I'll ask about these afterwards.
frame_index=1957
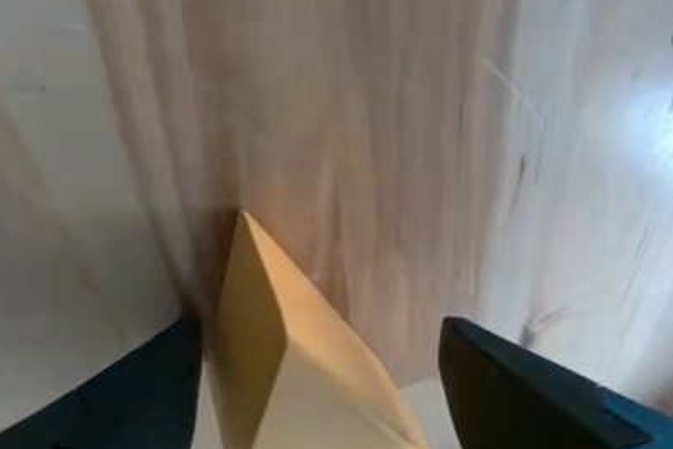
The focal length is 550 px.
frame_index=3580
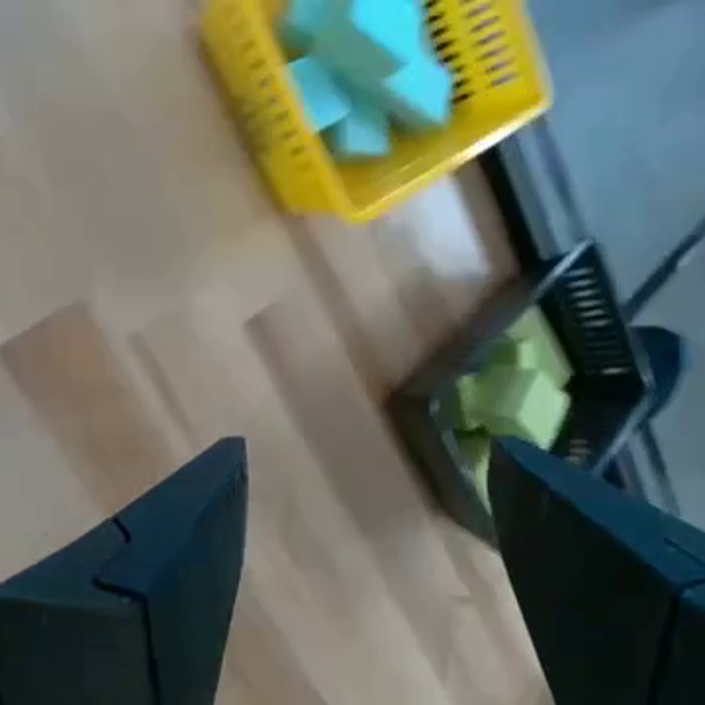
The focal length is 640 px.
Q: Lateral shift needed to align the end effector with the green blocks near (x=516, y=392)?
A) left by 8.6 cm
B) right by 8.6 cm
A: B
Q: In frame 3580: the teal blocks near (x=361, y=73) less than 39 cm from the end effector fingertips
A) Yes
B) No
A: A
